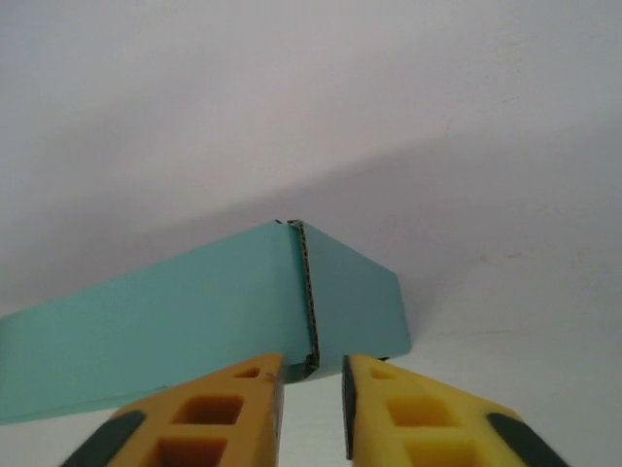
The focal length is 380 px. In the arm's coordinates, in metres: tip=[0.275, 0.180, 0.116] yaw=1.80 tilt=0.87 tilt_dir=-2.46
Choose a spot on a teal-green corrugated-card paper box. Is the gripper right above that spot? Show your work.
Teal-green corrugated-card paper box: at (279, 287)
Going straight down, the gripper lands at: (325, 376)
Error right in the picture ~ -0.012 m
Error up in the picture ~ 0.023 m
Picture right, in the arm's axes = (cos(yaw), sin(yaw)) = (cos(1.80), sin(1.80)) = (-0.227, 0.974)
Picture up, in the arm's axes = (-sin(yaw), cos(yaw)) = (-0.974, -0.227)
Move = error right * picture right + error up * picture up = -0.012 * (-0.227, 0.974) + 0.023 * (-0.974, -0.227) = (-0.020, -0.017) m
Goal = tip + move = (0.275, 0.180) + (-0.020, -0.017) = (0.255, 0.163) m
Distance to move = sqrt((-0.020)**2 + (-0.017)**2) = 0.026 m
Lined up (within 0.02 m)? 0.026 >= 0.02, so no
